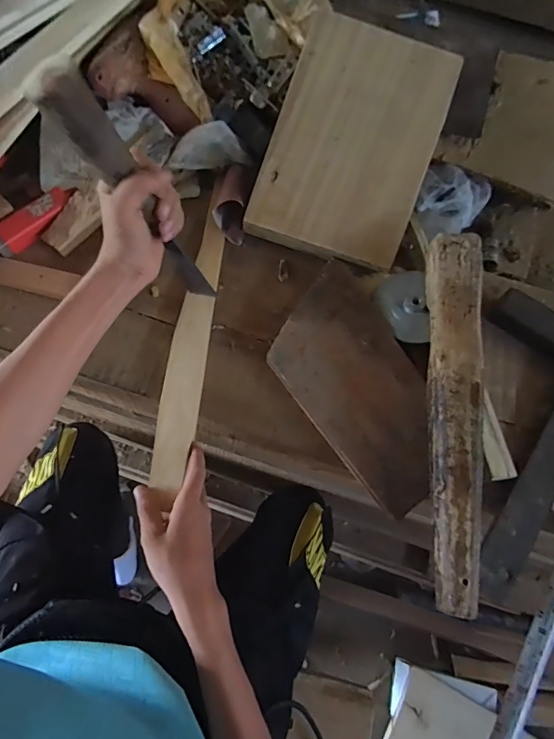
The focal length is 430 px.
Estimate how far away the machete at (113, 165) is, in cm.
37.9
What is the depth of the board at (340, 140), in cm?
52.8
